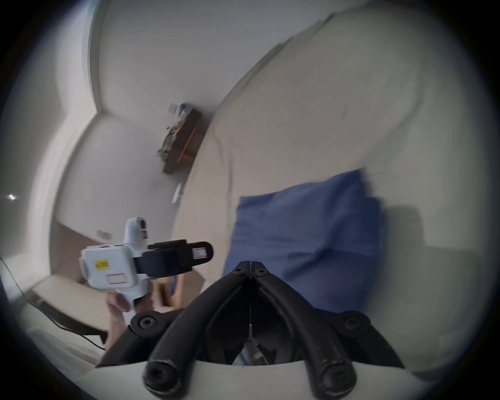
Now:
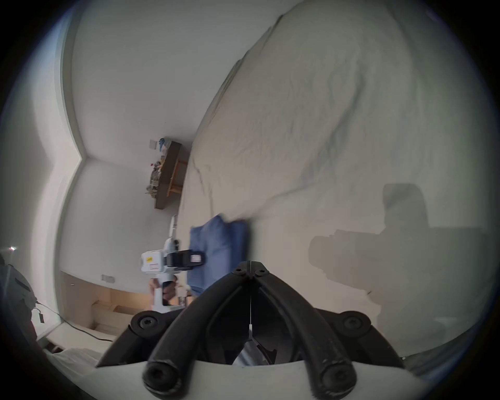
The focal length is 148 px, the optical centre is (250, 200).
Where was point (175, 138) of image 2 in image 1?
[196, 106]
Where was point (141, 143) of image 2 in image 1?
[160, 105]
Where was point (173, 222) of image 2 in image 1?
[178, 189]
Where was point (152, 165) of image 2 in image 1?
[168, 128]
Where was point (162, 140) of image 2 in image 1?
[182, 105]
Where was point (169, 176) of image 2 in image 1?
[184, 142]
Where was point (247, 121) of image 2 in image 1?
[287, 99]
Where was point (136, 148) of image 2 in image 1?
[155, 109]
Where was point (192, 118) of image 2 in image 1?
[219, 89]
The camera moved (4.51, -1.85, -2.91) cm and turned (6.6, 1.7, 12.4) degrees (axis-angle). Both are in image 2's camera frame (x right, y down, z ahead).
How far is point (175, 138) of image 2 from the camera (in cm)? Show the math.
In image 1: (196, 106)
Lens distortion: too large to triangulate
Estimated depth ≈ 163.3 cm
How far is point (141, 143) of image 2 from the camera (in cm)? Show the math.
In image 1: (160, 105)
Lens distortion: too large to triangulate
Estimated depth ≈ 158.2 cm
